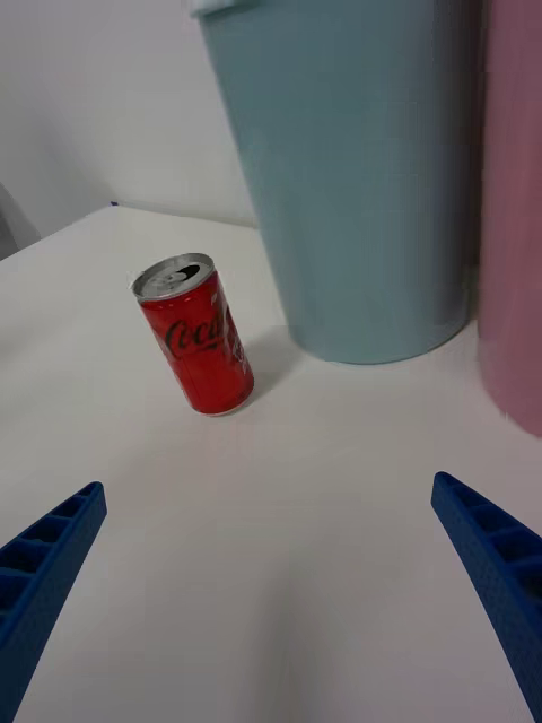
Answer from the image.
<question>Depth estimate for the can at (195, 333), please. Answer in cm.</question>
<answer>27.2 centimeters</answer>
<question>Depth estimate for the point at (86, 271), please. Answer in cm.</question>
<answer>58.8 centimeters</answer>
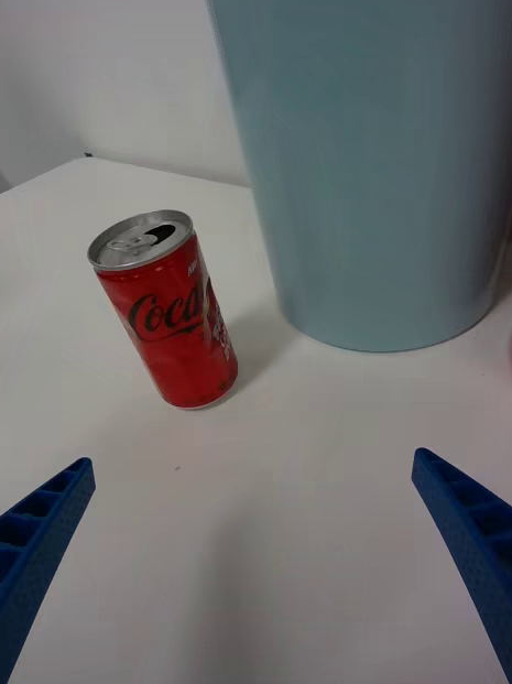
<question>Depth estimate for the light blue bin at (378, 164), please. Answer in cm.</question>
<answer>18.4 centimeters</answer>
<question>Depth estimate for the can at (167, 312), please. Answer in cm.</question>
<answer>20.8 centimeters</answer>
